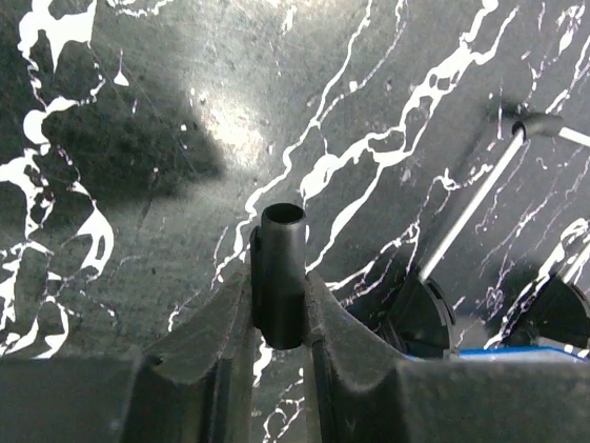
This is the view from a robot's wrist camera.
Q1. What depth does the camera see the point at (x=52, y=57) at in millimetres?
A1. 124

Q2. Let me know the depth of the point at (x=185, y=1). (in millimetres)
A2. 131

Q3. How far is the point at (x=560, y=274) from where the picture was taken in millimetres?
A3. 335

Q4. Does the point at (x=529, y=209) sit beyond the 100 millimetres mark from the camera?
A4. yes

Q5. Please report the distance between the lens and the point at (x=181, y=411). (in millimetres)
A5. 46

Q6. Quick check: how far is the point at (x=185, y=1) from the point at (x=560, y=274) in millimetres?
A6. 322

